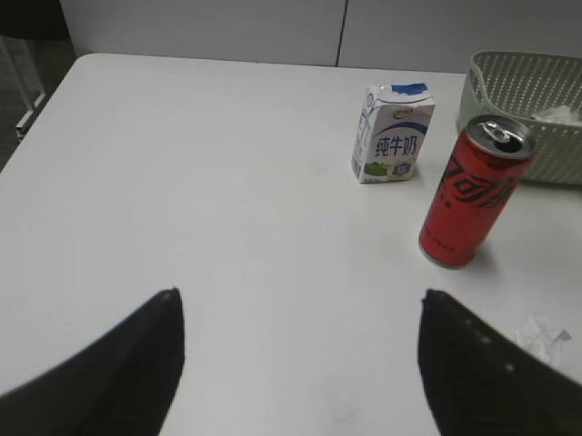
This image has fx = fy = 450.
Prompt: So which is further, the can at (x=471, y=195) or the carton at (x=394, y=134)?
Response: carton

Prompt: Kindly provide the distance between the point at (x=130, y=130) and the can at (x=471, y=195). Report lengths in millimeters.
Response: 392

Prompt: Depth of the point at (x=435, y=269) from the viewer? Report lengths in millimeters.
Response: 421

Prompt: Can you tell if the point at (x=130, y=130) is closer to the camera than the wad at (x=545, y=334)? (Y/N)
Response: N

Prompt: please estimate depth for the point at (x=127, y=48)
Report lengths in millimeters.
Response: 675

Prompt: What's the distance to the basket at (x=527, y=108) from the camera position? Report lengths in millimeters.
Response: 624

Prompt: depth of the point at (x=389, y=30)
Report lengths in millimeters.
Response: 668

Prompt: Can you measure the point at (x=465, y=331) to the wad at (x=545, y=334)? Report lengths in millimeters.
Response: 303

